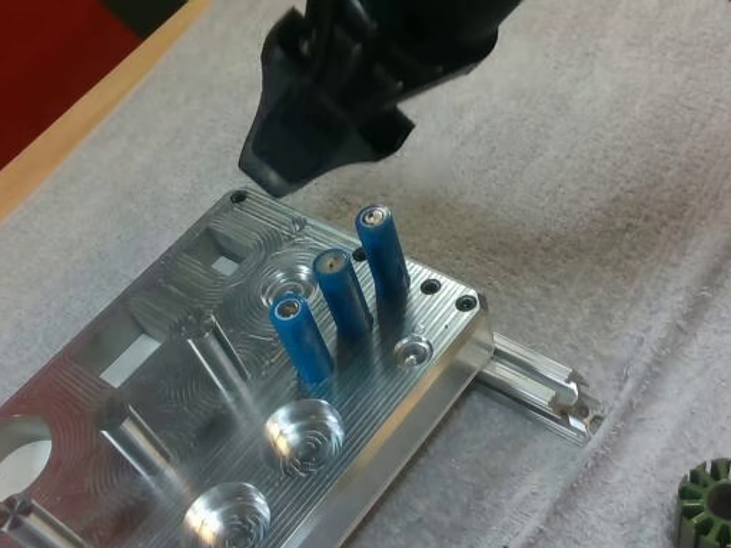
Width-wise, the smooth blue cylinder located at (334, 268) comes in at 0.7 inches.
